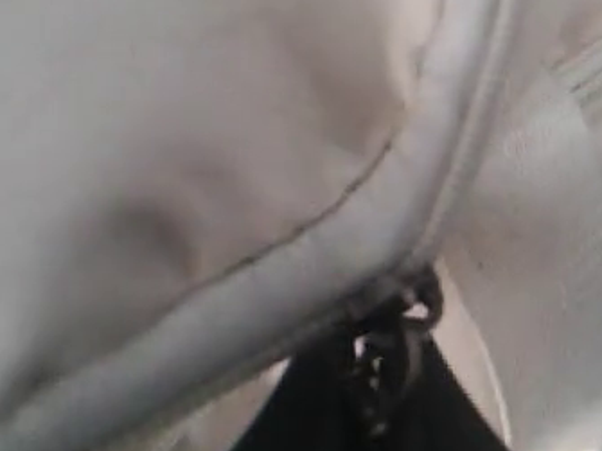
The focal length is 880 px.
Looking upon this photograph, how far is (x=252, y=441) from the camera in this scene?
0.286 ft

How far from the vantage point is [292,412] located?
0.302ft

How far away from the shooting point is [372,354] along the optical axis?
10.4cm

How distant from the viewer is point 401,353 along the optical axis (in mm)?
104

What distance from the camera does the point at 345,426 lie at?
9.1cm

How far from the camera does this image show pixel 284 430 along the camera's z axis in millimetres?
89
